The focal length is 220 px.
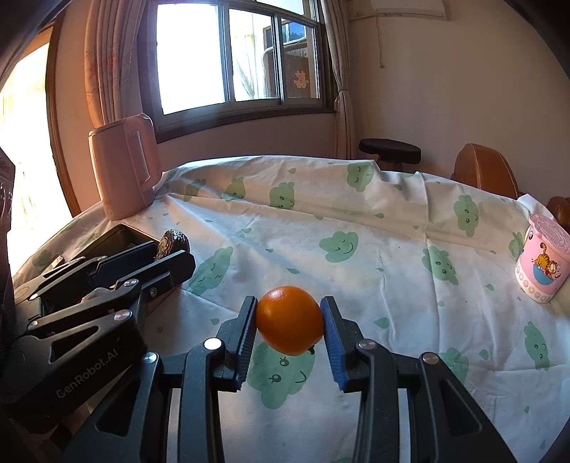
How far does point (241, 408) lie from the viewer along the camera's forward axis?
11.4 centimetres

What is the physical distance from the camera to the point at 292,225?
11.61 inches

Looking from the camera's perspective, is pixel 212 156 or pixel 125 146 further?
pixel 212 156

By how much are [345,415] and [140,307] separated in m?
0.134

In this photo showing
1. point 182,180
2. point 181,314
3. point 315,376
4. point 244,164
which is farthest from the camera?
point 182,180

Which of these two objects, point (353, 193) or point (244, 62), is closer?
point (353, 193)

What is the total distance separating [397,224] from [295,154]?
1673 mm

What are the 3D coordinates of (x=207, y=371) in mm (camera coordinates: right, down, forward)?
(-27, 42, 61)

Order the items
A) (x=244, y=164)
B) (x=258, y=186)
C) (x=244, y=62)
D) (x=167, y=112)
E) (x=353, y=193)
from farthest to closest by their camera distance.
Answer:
(x=244, y=62), (x=167, y=112), (x=244, y=164), (x=258, y=186), (x=353, y=193)

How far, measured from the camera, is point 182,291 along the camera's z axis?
0.206 meters

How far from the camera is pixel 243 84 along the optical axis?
126.2cm

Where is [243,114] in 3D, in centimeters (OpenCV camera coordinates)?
(-29.1, -88.1, 125.9)

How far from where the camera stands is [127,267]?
0.121 metres

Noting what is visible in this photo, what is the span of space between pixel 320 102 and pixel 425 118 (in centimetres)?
109.0

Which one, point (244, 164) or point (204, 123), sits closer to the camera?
point (244, 164)

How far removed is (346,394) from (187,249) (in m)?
0.145

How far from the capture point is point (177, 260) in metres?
0.116

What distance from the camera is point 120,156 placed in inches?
12.68

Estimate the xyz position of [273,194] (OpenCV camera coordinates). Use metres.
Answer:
(-0.022, -0.081, 0.340)

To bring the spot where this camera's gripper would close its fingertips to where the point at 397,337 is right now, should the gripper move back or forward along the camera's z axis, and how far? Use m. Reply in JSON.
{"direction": "forward", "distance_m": 0.019}

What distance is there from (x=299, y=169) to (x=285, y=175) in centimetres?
2.4

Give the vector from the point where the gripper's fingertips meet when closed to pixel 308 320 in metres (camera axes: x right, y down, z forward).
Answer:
(0.009, 0.000, -0.027)

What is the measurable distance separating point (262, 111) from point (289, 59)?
0.724 meters

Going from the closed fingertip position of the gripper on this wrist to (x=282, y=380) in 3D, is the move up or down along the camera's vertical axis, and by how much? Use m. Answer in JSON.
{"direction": "down", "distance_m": 0.058}

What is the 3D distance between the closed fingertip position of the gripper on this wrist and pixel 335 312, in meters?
0.036

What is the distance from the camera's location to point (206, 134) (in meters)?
1.135

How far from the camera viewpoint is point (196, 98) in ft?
3.488
